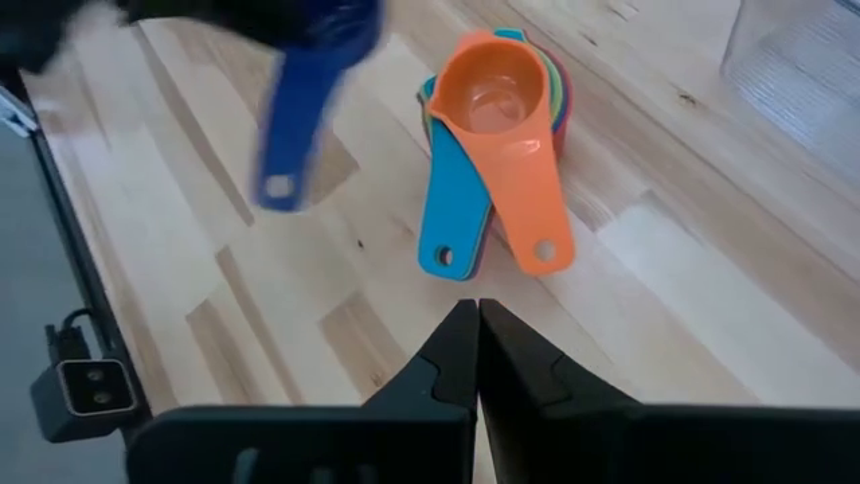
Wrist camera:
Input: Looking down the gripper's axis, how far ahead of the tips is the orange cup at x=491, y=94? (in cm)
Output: approx. 17.1 cm
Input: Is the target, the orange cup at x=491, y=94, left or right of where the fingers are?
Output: right
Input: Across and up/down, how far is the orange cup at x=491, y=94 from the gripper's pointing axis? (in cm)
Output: 2.0 cm to the right, 4.8 cm up
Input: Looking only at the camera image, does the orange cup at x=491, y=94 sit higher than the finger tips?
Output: yes
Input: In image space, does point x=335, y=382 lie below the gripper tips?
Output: yes
